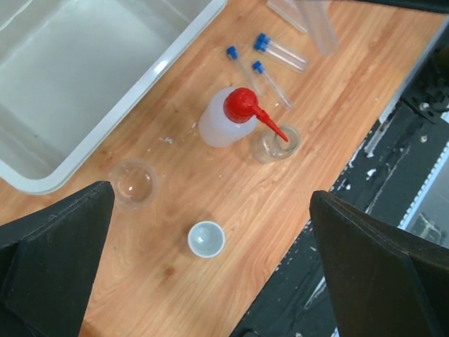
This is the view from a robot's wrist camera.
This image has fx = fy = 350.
true width of the tiny white cup:
4.7 centimetres.
depth order the tiny white cup vs the bottle at (226,123) - farther:
The tiny white cup.
the red nozzle depth (from camera):
34.0 centimetres.
the test tube at (257,65) depth estimate:
49.6 centimetres.
